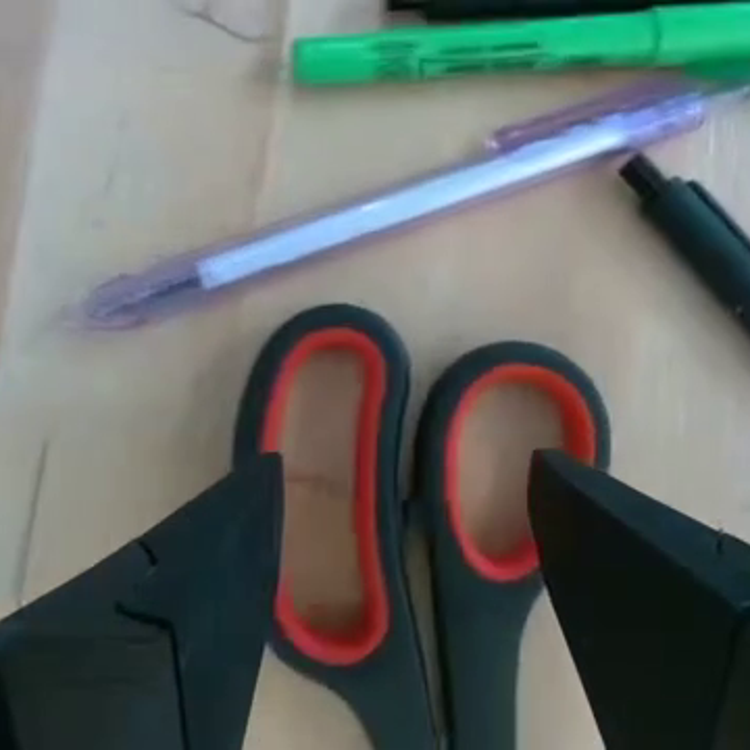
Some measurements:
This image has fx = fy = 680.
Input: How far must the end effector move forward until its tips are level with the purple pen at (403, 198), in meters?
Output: 0.037 m.
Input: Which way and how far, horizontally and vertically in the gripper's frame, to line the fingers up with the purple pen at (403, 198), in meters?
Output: 0.002 m left; 0.041 m up.
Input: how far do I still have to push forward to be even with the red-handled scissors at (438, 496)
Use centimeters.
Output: 1.4 cm.
